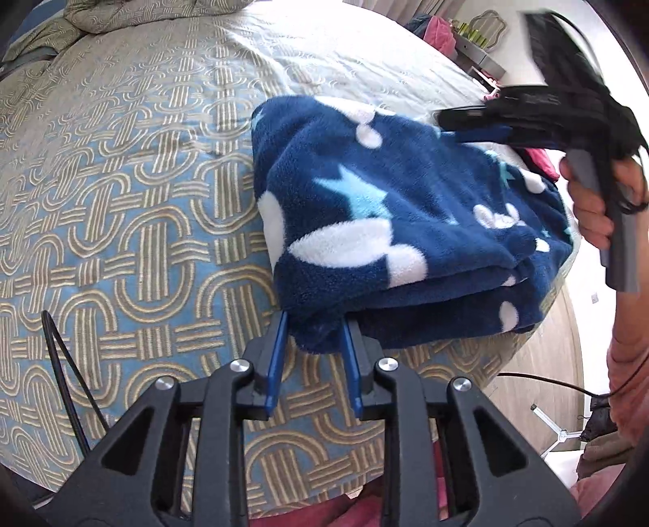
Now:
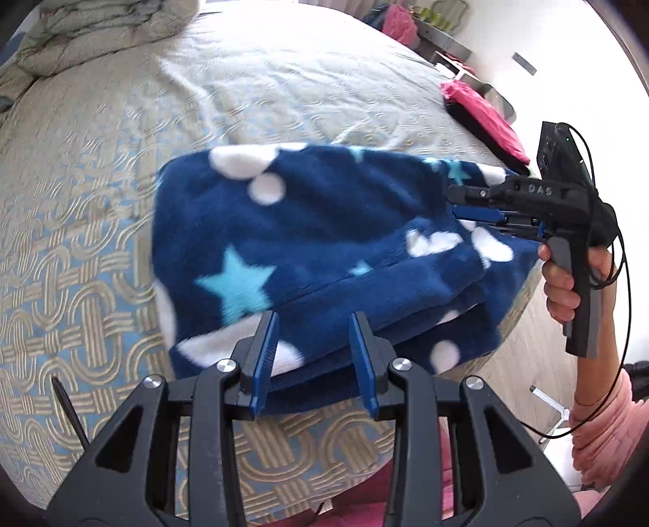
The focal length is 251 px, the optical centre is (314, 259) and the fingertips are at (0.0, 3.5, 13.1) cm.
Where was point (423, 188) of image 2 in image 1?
[486, 174]
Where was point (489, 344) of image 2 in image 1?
[536, 316]
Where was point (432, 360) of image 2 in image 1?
[500, 316]
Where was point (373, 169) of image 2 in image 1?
[448, 147]
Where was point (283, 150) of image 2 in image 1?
[377, 112]
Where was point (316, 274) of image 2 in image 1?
[420, 211]
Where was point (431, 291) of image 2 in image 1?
[502, 252]
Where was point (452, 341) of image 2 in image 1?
[513, 304]
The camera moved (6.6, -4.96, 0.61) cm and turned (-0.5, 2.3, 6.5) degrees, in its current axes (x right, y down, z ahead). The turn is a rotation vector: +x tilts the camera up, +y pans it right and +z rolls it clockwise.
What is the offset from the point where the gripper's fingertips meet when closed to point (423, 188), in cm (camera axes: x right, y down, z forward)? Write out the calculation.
In image 1: (486, 174)
Lens distortion: too large to triangulate
Depth by eye ≈ 25.3 cm
Right of the camera ≈ 12.2 cm
Down from the camera ≈ -7.9 cm
Offset = (right, down, depth) − fingertips = (12.2, -7.9, 25.3) − (0.0, 3.5, 13.1) = (12.2, -11.4, 12.2) cm
Between the fingers? no
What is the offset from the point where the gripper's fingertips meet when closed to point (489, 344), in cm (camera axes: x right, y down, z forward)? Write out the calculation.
In image 1: (536, 316)
Lens distortion: too large to triangulate
Depth by eye ≈ 19.5 cm
Right of the camera ≈ 17.6 cm
Down from the camera ≈ 8.5 cm
Offset = (right, down, depth) − fingertips = (17.6, 8.5, 19.5) − (0.0, 3.5, 13.1) = (17.6, 5.0, 6.4) cm
Between the fingers? no
